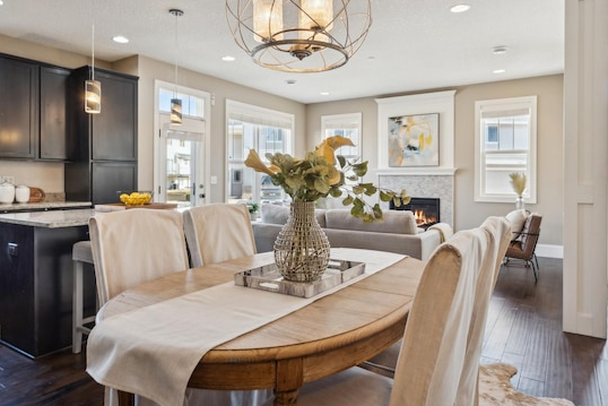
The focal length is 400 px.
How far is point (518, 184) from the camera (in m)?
5.965
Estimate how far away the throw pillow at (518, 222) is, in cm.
468.4
